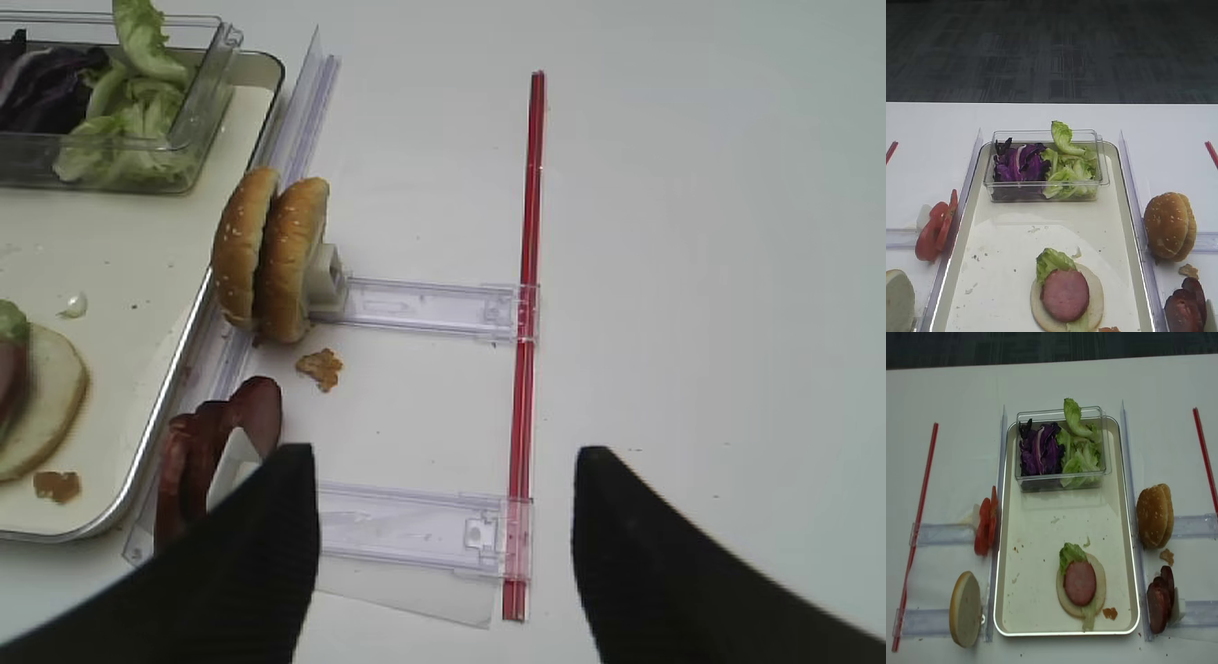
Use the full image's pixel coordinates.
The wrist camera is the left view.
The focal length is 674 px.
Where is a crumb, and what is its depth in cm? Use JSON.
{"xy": [322, 368], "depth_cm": 37.8}
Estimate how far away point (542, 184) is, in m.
0.459
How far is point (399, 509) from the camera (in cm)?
33.3
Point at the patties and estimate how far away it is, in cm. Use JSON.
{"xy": [209, 443], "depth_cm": 29.5}
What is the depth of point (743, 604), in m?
0.071
